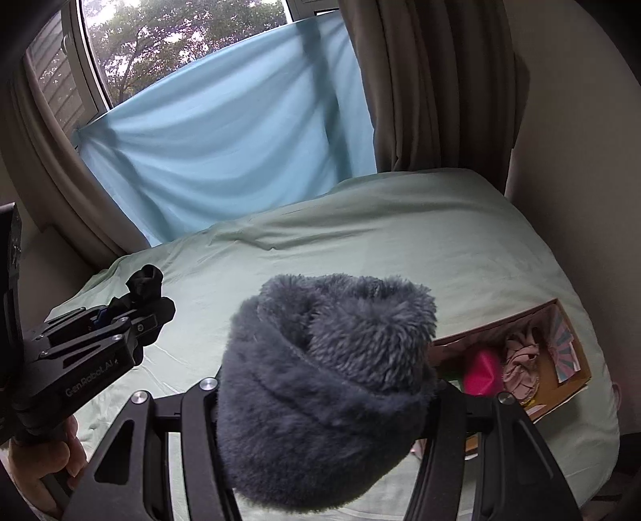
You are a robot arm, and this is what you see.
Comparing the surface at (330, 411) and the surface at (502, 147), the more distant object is the surface at (502, 147).
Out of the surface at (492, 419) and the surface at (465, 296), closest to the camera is the surface at (492, 419).
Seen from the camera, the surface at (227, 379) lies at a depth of 7.8cm.
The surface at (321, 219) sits 66.9cm from the camera.
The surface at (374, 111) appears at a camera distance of 61.4cm.
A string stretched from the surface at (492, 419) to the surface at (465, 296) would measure 45.3cm.
